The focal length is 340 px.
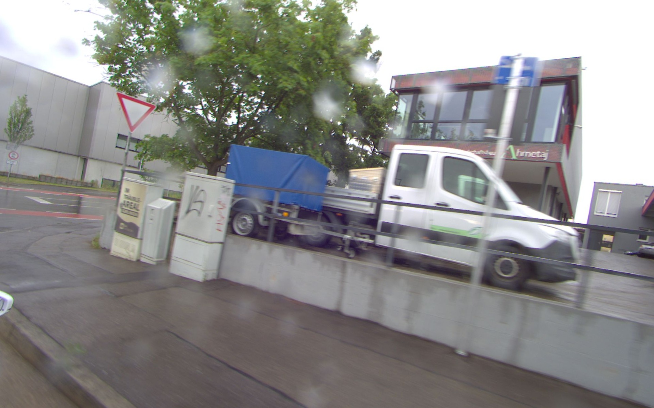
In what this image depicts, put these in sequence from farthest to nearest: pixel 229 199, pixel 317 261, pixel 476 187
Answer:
pixel 476 187
pixel 229 199
pixel 317 261

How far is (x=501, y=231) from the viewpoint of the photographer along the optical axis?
18.0ft

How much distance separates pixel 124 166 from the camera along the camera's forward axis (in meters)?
35.8

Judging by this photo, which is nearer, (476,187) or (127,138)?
(476,187)

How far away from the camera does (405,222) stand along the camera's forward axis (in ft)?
20.6

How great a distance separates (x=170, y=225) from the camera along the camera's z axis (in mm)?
5893

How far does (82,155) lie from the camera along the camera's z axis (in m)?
35.1

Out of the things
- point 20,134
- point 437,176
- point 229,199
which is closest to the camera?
point 229,199

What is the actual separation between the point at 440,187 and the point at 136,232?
18.0ft

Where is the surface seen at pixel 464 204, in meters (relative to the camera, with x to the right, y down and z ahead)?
(2.35, -0.15, 5.81)

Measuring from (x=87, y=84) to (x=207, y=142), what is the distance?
6.09m

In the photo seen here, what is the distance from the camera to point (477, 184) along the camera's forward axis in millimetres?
5630

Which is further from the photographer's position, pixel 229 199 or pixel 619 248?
pixel 619 248

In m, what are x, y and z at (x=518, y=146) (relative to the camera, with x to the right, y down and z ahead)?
(2.06, -0.69, 3.64)

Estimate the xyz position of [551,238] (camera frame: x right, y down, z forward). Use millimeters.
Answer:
(3433, 370, 5169)

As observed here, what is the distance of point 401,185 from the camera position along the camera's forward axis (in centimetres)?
637

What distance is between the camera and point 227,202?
5265mm

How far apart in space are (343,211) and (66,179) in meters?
41.3

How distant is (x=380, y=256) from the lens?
24.9 feet

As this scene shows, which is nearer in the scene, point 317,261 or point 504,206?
point 317,261

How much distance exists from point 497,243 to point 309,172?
346cm

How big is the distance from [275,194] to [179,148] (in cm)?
851

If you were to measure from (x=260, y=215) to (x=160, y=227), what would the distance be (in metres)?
1.87
